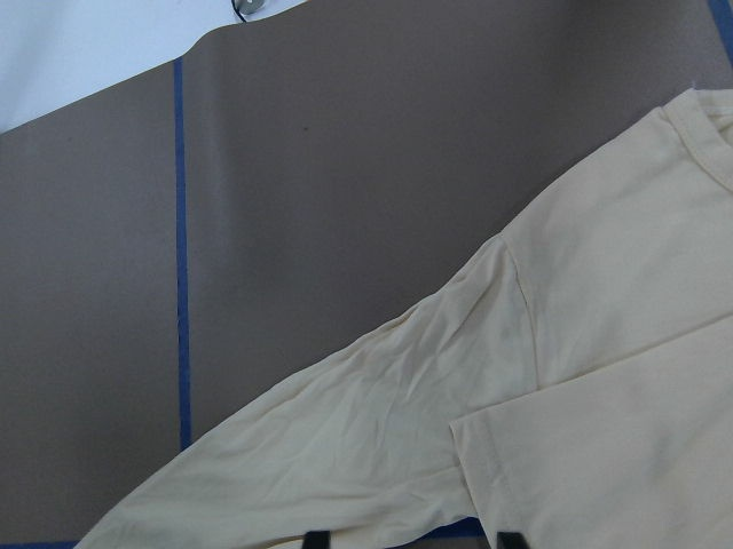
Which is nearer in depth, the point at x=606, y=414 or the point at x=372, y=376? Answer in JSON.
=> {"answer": "point at x=606, y=414"}
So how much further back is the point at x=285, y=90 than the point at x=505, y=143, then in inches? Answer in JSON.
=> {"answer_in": 3.1}
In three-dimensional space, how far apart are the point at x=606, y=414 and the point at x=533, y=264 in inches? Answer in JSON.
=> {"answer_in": 3.6}
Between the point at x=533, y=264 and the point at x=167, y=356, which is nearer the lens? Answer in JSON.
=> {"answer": "point at x=533, y=264"}
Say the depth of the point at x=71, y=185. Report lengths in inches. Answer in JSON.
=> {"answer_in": 19.6}
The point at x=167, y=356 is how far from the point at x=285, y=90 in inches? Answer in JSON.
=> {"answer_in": 9.0}
